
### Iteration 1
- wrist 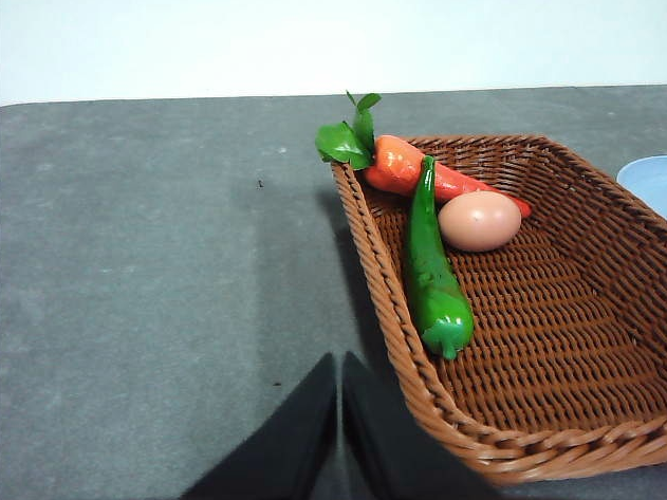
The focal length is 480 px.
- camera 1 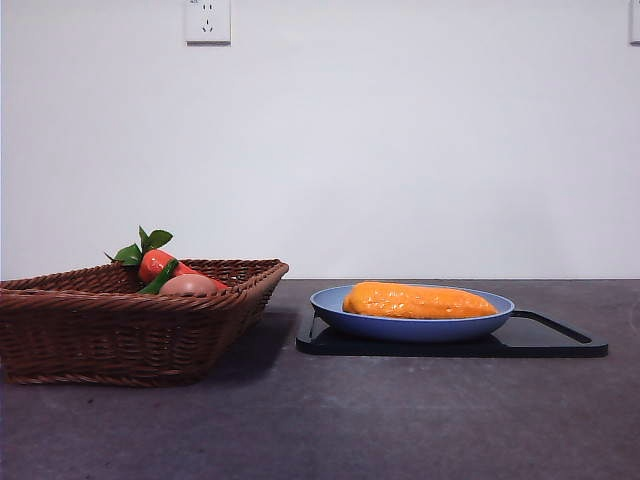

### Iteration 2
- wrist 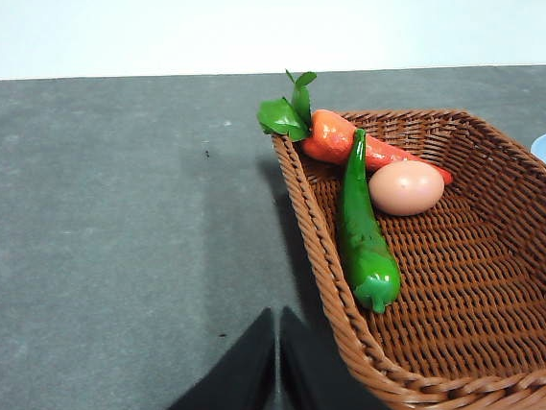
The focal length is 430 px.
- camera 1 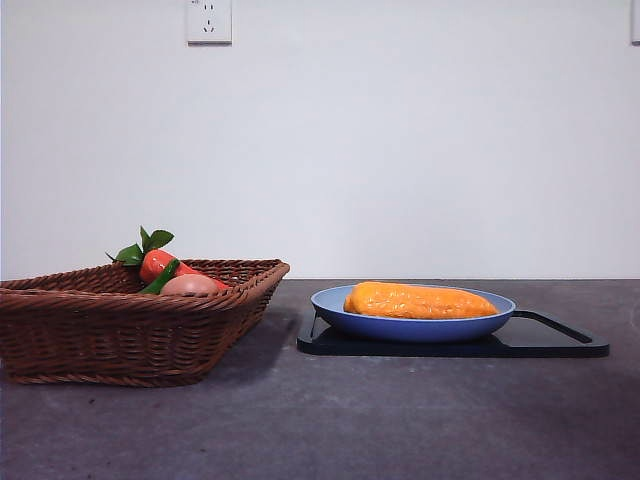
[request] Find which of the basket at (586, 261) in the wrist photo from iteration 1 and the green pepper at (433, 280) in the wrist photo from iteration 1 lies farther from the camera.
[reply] The basket
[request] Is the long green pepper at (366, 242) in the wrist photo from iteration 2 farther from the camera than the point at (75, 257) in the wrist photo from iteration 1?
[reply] Nope
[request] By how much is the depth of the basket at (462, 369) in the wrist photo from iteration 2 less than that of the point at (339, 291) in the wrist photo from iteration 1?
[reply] 4.1 in
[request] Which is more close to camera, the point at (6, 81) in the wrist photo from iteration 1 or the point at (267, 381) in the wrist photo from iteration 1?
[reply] The point at (267, 381) in the wrist photo from iteration 1
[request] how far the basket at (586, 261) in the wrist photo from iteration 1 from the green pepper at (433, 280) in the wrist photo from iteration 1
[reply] 5.4 in
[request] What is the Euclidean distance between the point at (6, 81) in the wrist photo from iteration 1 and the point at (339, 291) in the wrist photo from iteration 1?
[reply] 24.1 in
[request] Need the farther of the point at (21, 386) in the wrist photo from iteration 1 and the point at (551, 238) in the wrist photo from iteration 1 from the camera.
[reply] The point at (551, 238) in the wrist photo from iteration 1
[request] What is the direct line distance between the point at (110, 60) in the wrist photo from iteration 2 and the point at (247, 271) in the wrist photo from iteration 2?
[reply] 20.6 in
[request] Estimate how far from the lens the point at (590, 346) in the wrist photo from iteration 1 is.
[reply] 11.3 in
